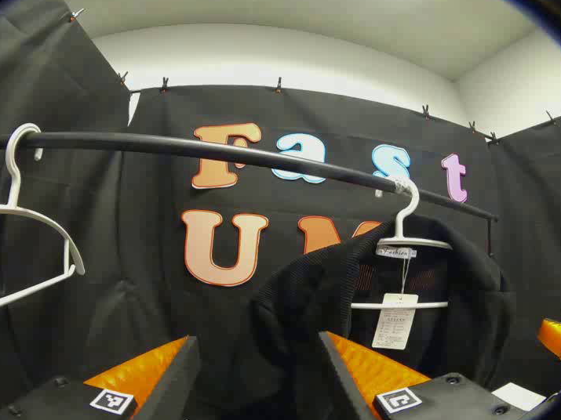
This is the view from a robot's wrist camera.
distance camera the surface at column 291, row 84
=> The surface at column 291, row 84 sits about 1.176 m away.
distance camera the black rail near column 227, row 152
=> The black rail near column 227, row 152 sits about 0.241 m away.
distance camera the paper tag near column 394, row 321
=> The paper tag near column 394, row 321 sits about 0.266 m away.
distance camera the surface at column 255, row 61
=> The surface at column 255, row 61 sits about 1.463 m away.
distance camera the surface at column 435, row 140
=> The surface at column 435, row 140 sits about 0.965 m away.
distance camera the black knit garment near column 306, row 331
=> The black knit garment near column 306, row 331 sits about 0.280 m away.
